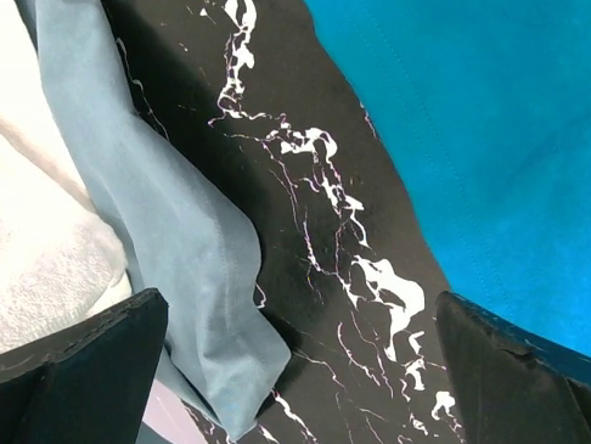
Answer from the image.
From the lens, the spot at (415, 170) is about 7.7 in away.
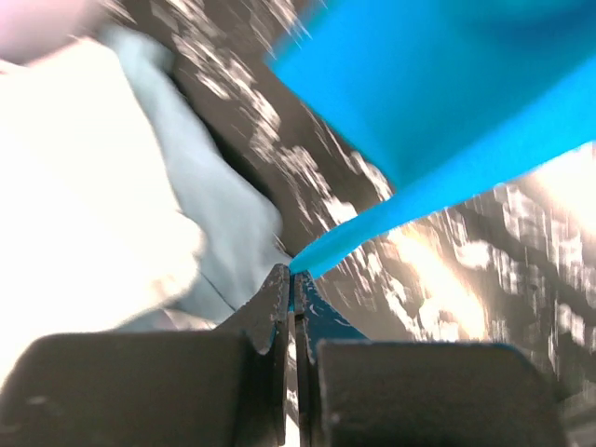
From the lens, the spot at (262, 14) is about 15.9 in away.
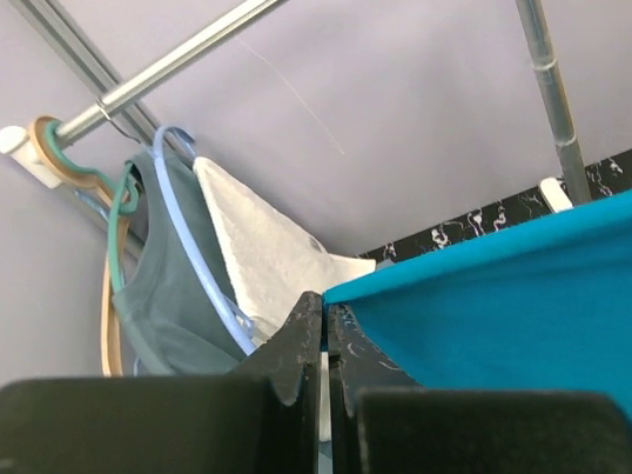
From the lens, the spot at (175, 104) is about 25.7 in away.
